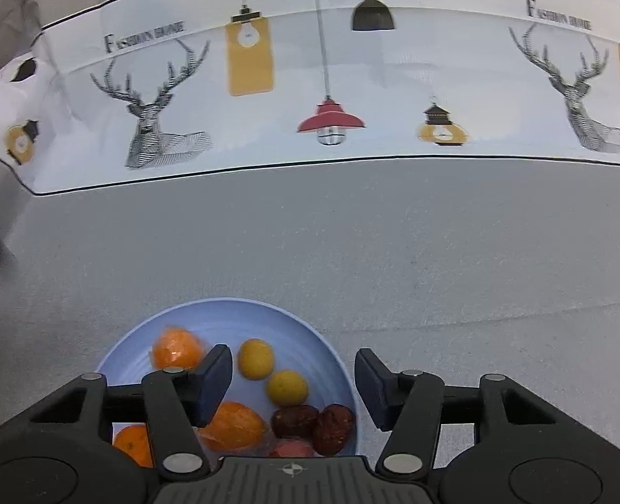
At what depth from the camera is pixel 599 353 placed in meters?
0.224

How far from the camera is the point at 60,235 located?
1.244 feet

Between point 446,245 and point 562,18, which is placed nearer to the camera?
point 446,245

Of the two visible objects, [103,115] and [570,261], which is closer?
[570,261]

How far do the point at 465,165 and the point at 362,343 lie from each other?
0.244 m

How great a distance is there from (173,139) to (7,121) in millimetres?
261

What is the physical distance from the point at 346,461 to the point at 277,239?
0.947ft

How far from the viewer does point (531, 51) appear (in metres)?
0.403

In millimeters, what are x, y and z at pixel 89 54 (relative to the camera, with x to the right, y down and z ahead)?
(-330, -306, 437)

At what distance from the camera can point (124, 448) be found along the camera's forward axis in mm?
191

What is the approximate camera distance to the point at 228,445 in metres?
0.192

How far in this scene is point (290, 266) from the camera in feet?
1.044

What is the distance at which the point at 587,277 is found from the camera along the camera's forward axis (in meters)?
0.272

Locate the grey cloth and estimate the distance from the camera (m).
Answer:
[397,243], 0.322 m

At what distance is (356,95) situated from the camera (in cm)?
44.1

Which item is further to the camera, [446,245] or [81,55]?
[81,55]

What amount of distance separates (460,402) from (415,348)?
0.179 meters

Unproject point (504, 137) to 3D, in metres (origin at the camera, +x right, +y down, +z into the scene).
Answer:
(0.245, -0.145, 0.407)
